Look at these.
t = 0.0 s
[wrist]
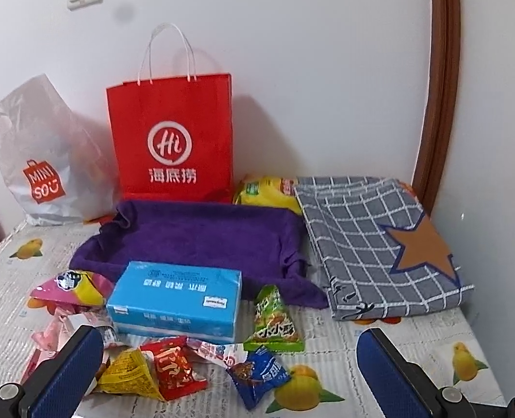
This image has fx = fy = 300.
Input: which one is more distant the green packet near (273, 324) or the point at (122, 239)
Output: The point at (122, 239)
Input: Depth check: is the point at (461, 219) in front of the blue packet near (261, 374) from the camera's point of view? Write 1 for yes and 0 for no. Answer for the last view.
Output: 0
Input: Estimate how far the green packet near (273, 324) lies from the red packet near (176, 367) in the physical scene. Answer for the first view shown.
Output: 12 cm
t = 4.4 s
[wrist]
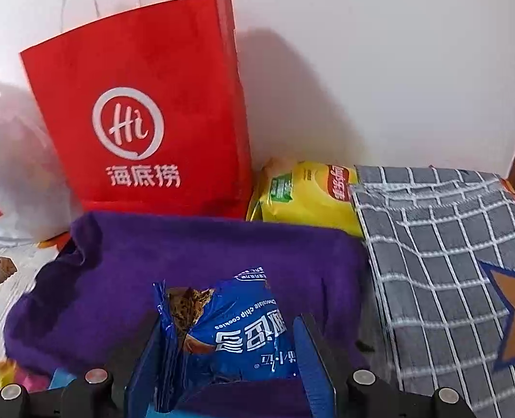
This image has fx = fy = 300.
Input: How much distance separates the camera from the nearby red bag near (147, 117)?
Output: 27 cm
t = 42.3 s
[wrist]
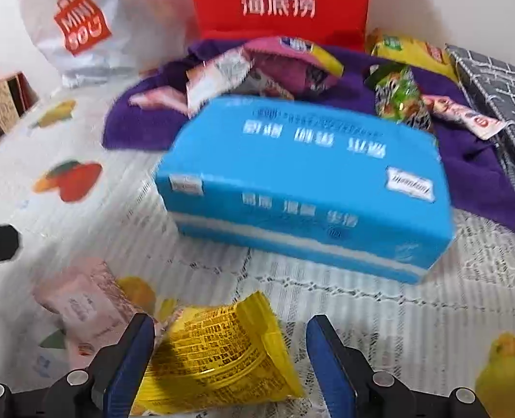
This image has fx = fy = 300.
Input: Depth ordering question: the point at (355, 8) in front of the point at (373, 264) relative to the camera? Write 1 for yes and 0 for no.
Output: 0
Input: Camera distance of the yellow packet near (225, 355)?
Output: 9 cm
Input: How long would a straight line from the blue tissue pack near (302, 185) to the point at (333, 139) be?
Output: 4 cm
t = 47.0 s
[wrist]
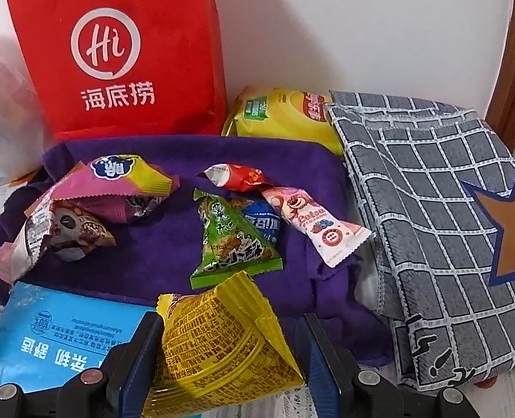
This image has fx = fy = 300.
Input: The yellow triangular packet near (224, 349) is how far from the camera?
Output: 9 cm
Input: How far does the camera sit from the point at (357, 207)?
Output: 29 cm
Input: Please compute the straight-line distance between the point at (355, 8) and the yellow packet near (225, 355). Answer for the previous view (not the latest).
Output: 38 cm
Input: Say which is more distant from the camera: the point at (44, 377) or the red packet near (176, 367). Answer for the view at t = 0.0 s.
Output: The red packet near (176, 367)
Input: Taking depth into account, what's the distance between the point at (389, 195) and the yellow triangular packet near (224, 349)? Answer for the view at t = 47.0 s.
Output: 19 cm
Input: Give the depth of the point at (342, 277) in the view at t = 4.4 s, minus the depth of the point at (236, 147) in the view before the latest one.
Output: 12 cm
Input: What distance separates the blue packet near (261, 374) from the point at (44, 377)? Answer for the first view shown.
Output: 27 cm
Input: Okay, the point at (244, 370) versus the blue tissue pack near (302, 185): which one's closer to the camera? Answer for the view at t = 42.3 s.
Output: The point at (244, 370)
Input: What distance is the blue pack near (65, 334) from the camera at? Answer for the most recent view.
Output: 13 cm
